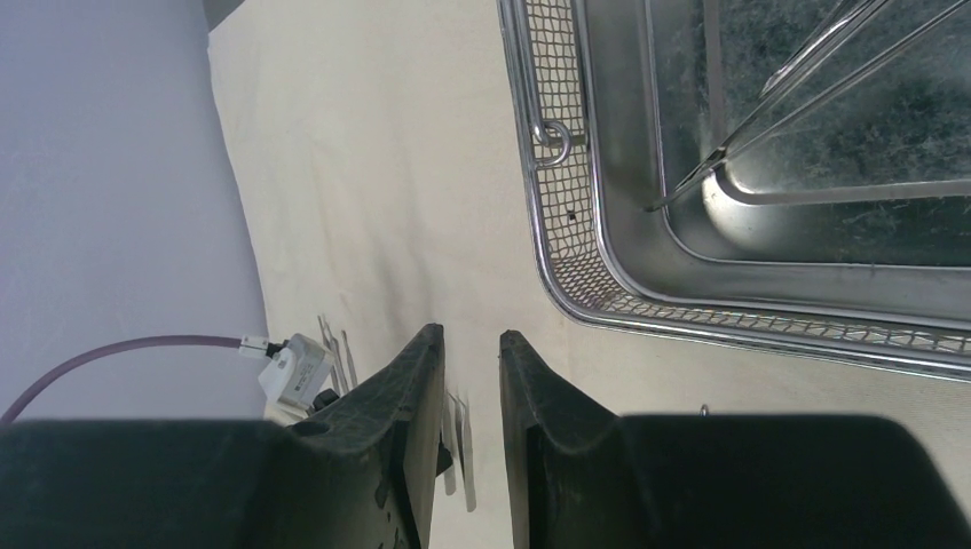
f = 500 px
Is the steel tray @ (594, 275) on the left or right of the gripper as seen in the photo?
Right, no doubt.

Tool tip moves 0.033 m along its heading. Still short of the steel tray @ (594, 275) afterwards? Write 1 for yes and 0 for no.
1

